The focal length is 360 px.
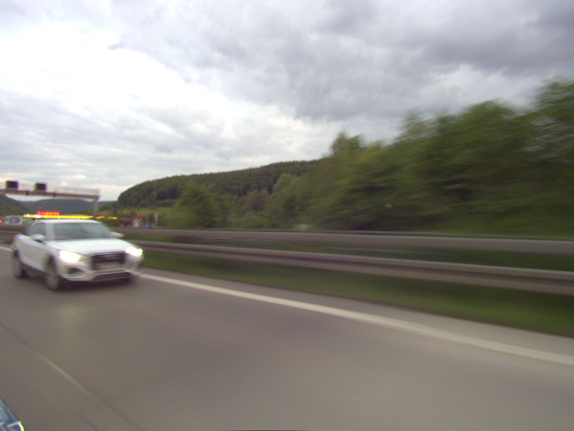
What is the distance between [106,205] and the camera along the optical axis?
58671 mm

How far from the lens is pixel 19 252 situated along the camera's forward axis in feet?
32.8

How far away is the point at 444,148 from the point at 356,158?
11.1 metres

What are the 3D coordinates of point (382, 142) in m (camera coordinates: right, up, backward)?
(11.79, 8.85, -45.04)

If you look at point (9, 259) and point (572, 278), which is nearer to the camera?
point (572, 278)

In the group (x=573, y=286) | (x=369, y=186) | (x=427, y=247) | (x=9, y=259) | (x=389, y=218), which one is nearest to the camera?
(x=573, y=286)

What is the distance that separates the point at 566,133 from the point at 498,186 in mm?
7007

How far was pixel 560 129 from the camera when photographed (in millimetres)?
32265

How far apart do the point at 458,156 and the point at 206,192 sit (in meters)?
43.2

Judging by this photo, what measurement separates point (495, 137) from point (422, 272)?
3145 centimetres

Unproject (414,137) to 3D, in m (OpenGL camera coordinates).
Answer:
(15.83, 9.47, -45.26)

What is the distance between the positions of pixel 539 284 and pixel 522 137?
3531 centimetres

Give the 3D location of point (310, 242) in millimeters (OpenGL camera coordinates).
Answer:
(636, -705, -9718)

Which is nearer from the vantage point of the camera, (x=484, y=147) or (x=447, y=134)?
(x=484, y=147)

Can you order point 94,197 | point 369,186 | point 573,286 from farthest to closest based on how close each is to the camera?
1. point 94,197
2. point 369,186
3. point 573,286

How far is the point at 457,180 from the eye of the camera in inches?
1544

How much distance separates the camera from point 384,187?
4020 centimetres

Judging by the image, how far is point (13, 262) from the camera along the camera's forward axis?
32.3ft

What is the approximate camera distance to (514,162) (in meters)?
33.8

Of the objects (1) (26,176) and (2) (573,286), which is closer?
(2) (573,286)

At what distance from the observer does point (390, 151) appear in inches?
1679

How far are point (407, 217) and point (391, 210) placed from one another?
1747 millimetres

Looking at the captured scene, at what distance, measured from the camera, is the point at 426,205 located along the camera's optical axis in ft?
117
